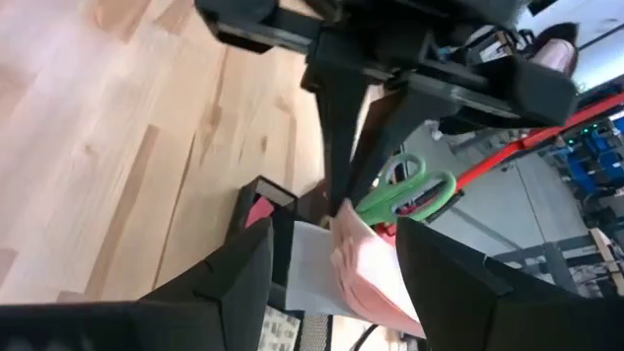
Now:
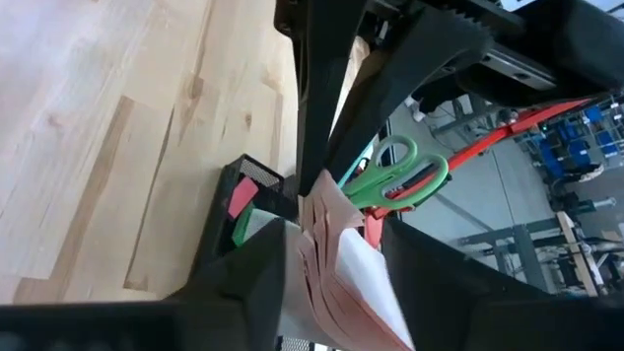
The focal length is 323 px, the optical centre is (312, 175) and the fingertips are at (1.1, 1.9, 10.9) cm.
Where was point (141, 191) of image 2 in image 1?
[165, 211]
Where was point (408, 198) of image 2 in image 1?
[418, 214]
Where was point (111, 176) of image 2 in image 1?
[139, 197]
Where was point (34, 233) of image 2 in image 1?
[72, 251]
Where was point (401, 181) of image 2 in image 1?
[411, 198]
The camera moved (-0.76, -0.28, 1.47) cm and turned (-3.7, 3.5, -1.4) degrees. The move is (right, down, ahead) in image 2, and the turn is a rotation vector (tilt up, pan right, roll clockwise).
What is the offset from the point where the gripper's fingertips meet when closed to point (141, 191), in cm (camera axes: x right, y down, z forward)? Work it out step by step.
Same point in image 1: (165, 211)
Lens distortion: small
Corrected for the turn = (165, 211) rotated by (3.7, -3.5, 1.4) degrees = (141, 187)
Disparity in y = 187 - 191 = -4 px, too small to triangulate
Depth by eye: about 26.2 cm
Right of the camera: about -14.0 cm
Down from the camera: about 1.4 cm
Offset = (right, down, depth) - fingertips = (-14.0, 1.4, 26.2) - (1.1, 1.9, 10.9) = (-15.1, -0.5, 15.3) cm
Would the fingertips close on that exact spot? no
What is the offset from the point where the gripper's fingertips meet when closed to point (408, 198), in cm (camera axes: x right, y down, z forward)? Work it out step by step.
Same point in image 1: (418, 214)
Lens distortion: small
Corrected for the turn = (418, 214) rotated by (3.7, -3.5, 1.4) degrees = (395, 195)
Disparity in x = 395 - 408 = -13 px
Pixels from centre = 395 - 312 = 83 px
Depth = (focal length * move right - pixels from centre * move ahead) / disparity = (323 * (-0.76) - 83 * 1.47) / (-13) = (-245.48 - 122.01) / (-13) = -367.49 / (-13) = 28.3 cm
Right of the camera = (x - centre x) * depth / focal length = (408 - 312) * 28.3 / 323 = 8.4 cm
Down from the camera = (y - centre y) * depth / focal length = (198 - 175) * 28.3 / 323 = 2.0 cm
Offset = (right, down, depth) - fingertips = (8.4, 2.0, 28.3) - (1.1, 1.9, 10.9) = (7.3, 0.1, 17.4) cm
Would the fingertips close on that exact spot? no
